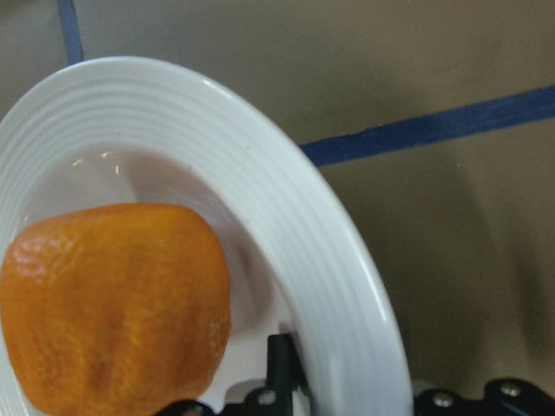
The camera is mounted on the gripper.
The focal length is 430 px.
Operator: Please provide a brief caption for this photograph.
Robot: Orange citrus fruit on a white plate
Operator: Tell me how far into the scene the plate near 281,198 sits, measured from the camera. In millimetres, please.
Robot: roughly 132 millimetres
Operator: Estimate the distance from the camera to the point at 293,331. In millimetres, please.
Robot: roughly 135 millimetres
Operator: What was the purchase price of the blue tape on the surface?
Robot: The price of the blue tape cannot be determined from the photograph.
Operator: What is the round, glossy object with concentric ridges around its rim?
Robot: A white plate
